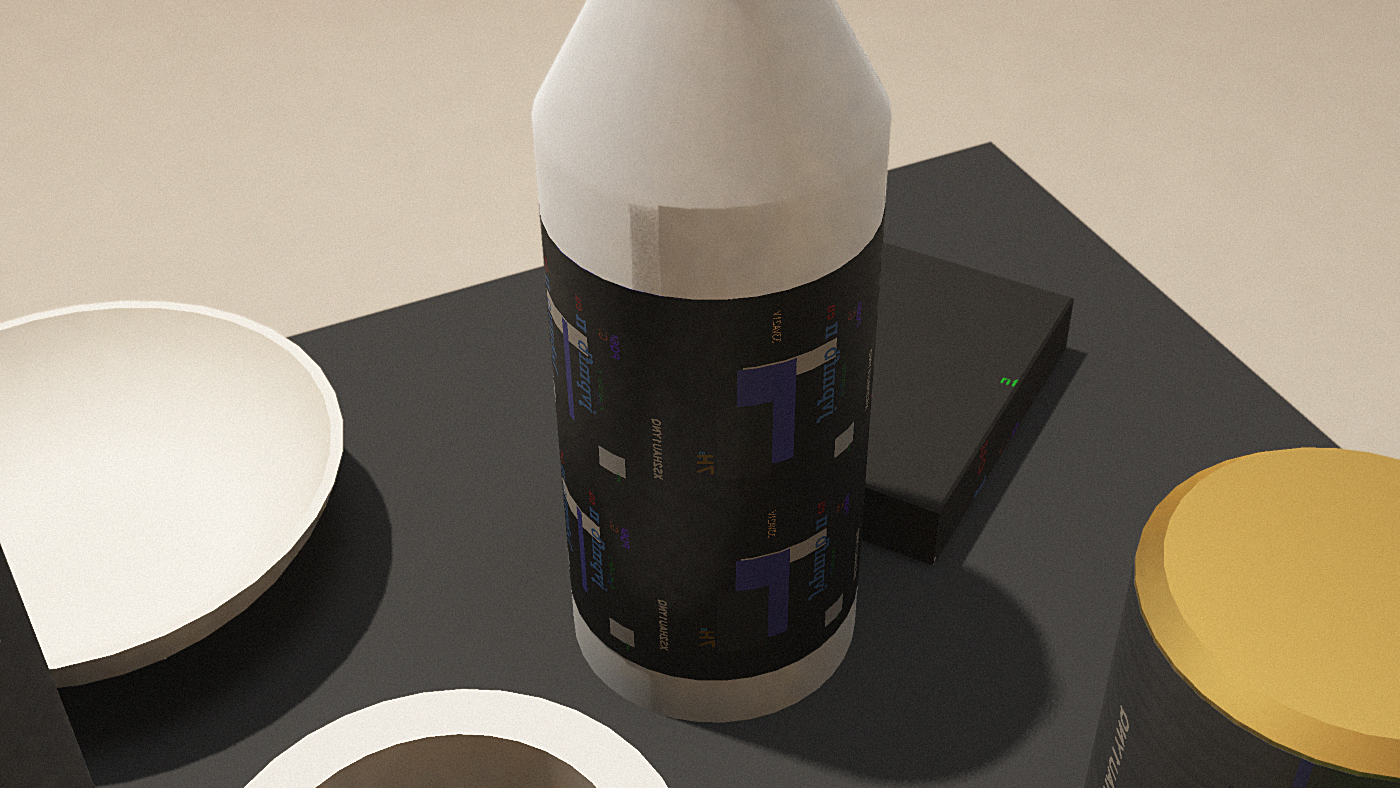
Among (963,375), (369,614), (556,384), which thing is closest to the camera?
(556,384)

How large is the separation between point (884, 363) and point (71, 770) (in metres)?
0.24

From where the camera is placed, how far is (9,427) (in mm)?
461

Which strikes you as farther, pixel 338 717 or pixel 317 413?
pixel 317 413

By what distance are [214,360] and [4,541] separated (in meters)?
0.07

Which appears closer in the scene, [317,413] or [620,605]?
[620,605]

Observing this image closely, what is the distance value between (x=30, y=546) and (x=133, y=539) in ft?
0.09

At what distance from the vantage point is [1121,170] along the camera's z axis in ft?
5.87

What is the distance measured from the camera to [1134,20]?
2038 millimetres

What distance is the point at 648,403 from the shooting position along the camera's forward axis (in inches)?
13.36

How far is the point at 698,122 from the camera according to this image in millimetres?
303

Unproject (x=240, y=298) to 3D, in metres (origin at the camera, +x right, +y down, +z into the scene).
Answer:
(-0.439, -0.091, 1.633)

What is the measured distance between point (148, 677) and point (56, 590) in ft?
0.12

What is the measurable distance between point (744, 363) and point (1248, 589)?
10.3cm

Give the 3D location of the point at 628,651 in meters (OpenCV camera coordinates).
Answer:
(-0.016, 0.059, 0.393)

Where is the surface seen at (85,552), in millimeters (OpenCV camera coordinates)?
(-158, 41, 438)

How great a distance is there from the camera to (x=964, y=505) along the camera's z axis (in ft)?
1.47

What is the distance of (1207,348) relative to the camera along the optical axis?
1.654ft

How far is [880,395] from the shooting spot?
0.46 m

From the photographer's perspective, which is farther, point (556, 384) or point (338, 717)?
point (338, 717)

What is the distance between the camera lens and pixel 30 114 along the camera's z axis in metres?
1.90

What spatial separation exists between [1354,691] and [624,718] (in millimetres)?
183

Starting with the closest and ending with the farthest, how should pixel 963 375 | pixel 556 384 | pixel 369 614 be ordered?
pixel 556 384, pixel 369 614, pixel 963 375
